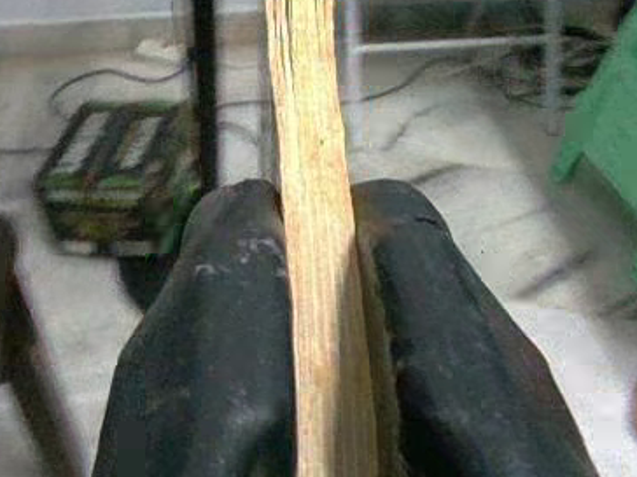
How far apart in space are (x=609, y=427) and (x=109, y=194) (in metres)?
0.707

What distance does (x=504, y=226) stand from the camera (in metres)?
1.163

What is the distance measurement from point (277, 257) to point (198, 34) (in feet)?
2.547

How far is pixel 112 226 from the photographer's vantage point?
99.6 cm

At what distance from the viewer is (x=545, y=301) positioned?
1062 mm

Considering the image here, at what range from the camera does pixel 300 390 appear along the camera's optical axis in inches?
3.01

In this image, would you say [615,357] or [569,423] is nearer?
[569,423]

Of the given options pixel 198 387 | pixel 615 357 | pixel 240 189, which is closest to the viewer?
pixel 198 387

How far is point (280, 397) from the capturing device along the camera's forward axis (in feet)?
0.206

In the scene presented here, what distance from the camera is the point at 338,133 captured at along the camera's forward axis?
102 millimetres

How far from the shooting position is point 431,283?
72 millimetres

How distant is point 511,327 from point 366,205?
2.6 centimetres

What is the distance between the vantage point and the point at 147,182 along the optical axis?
0.969 metres

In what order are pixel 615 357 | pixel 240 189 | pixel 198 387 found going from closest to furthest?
1. pixel 198 387
2. pixel 240 189
3. pixel 615 357

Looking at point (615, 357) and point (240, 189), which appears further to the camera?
point (615, 357)

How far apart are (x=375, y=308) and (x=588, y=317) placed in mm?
1047

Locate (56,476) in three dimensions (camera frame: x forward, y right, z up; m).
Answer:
(0.798, -0.291, -0.262)

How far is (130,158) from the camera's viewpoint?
100.0 centimetres

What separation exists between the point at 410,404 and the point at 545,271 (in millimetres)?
1088

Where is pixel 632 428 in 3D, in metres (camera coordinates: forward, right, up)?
(0.942, 0.385, -0.233)

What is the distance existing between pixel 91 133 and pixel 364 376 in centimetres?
103.7

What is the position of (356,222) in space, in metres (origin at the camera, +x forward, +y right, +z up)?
(0.090, 0.005, 0.002)

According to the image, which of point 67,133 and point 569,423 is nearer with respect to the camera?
point 569,423
